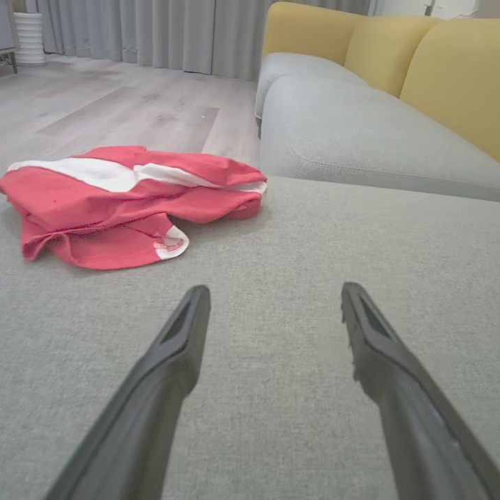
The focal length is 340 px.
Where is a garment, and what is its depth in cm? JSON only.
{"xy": [96, 200], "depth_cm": 26.1}
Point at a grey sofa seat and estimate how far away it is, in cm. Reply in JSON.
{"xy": [346, 136], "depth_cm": 73.7}
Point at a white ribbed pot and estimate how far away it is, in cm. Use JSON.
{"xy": [28, 21], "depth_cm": 247.5}
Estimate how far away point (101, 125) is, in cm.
168.9
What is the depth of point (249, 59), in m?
3.403
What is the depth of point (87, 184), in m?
0.291
